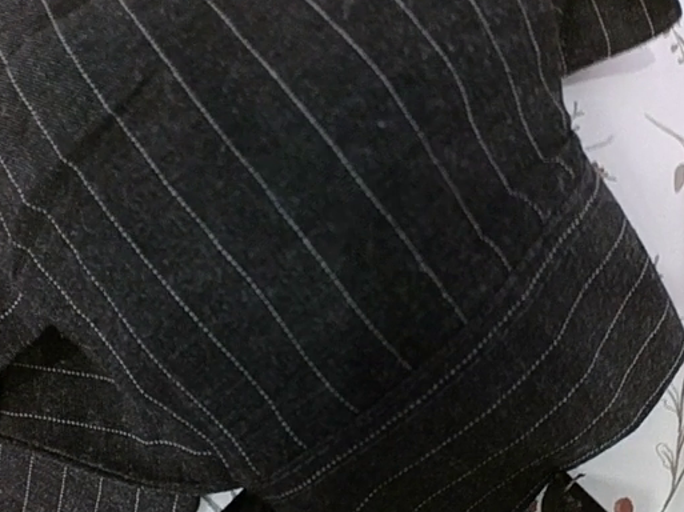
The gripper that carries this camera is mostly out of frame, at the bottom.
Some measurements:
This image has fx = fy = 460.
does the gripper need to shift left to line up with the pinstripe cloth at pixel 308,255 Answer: yes
